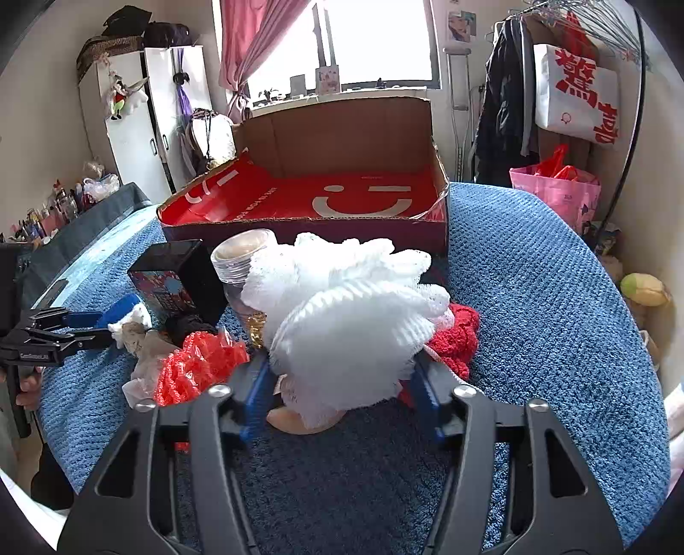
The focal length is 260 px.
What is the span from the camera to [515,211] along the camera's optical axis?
0.297 m

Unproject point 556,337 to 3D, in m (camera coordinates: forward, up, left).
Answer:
(0.142, -0.047, -0.160)

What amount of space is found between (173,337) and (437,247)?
0.230m

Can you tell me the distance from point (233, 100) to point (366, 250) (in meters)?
2.406

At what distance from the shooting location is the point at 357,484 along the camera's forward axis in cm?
9.9

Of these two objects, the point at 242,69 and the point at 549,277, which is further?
the point at 242,69

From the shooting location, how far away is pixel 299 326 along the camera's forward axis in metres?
0.092

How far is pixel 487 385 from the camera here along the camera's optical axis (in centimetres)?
13.1

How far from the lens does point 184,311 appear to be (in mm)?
185

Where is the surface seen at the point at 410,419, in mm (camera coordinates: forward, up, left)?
(124, -80, -39)

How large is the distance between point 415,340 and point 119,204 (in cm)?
164.4

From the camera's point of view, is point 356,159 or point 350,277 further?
point 356,159

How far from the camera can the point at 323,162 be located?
45.9cm

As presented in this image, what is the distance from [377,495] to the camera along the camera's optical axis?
0.304 ft

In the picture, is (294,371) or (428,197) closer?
(294,371)

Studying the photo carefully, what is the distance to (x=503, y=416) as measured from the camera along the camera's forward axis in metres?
0.062

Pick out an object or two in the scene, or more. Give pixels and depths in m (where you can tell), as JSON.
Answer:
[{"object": "white mesh puff", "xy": [342, 316]}, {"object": "big cardboard box", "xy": [325, 141], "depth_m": 0.431}, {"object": "clear jar", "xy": [242, 261]}]

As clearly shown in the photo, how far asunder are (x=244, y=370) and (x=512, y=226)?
1.022ft
